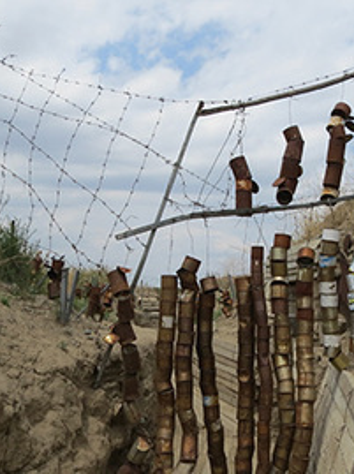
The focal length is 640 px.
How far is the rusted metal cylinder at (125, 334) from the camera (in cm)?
439.1
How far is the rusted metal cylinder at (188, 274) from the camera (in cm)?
432.0
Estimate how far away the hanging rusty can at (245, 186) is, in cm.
439.5
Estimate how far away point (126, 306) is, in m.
4.387
